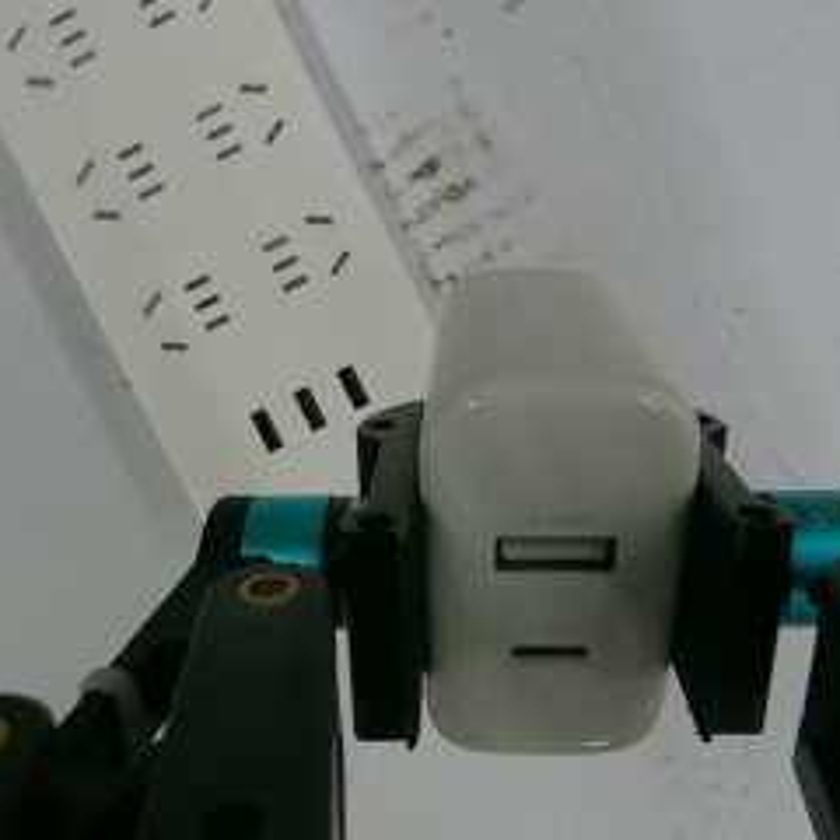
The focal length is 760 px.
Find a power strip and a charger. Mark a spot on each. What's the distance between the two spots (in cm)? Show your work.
Power strip: at (159, 113), depth ≈ 21.6 cm
Charger: at (561, 439), depth ≈ 8.3 cm
Gap across the image ≈ 13.1 cm
Depth gap = 21.6 - 8.3 = 13.3 cm
Distance = √(gap across the image² + depth gap²) = √(13.1² + 13.3²) = 18.7 cm
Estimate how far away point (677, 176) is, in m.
0.250
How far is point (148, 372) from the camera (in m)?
0.219
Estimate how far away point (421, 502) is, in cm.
8.9
